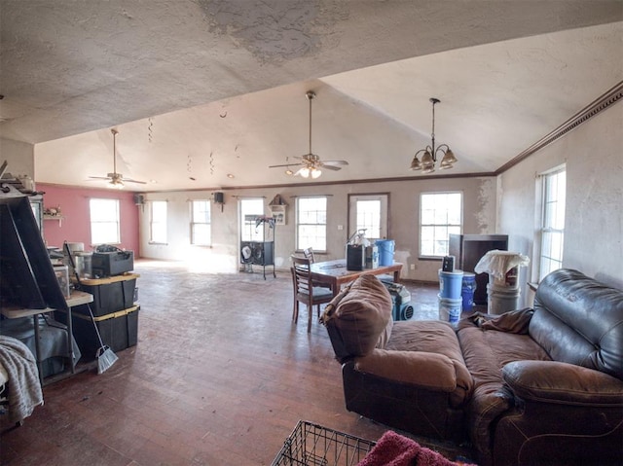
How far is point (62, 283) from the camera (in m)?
2.619
